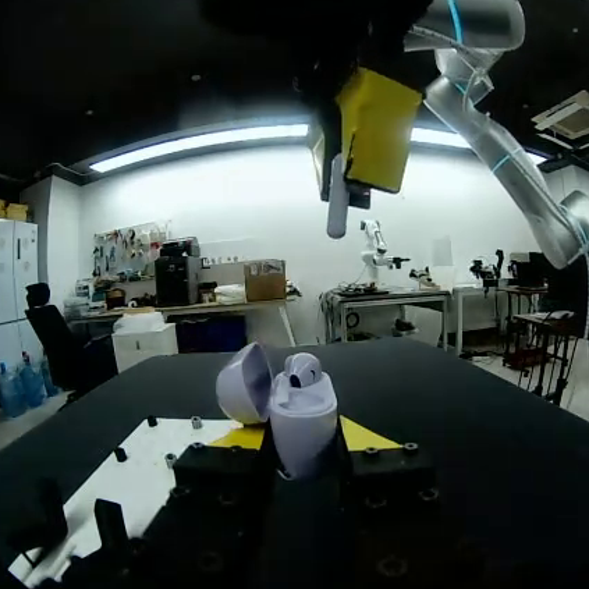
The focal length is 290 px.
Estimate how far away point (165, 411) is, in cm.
35.8
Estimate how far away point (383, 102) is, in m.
0.073
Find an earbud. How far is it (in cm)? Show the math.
Position in the image: (302, 365)
Endpoints: (285, 375), (320, 363)
Span in the image = √((320 − 285)² + (375 − 363)²) = 37 px
Actual span ≈ 1.4 cm
Depth = focal length × actual span ÷ span in the image = 290 × 1.4 ÷ 37 = 11.0 cm
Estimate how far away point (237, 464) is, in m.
0.074
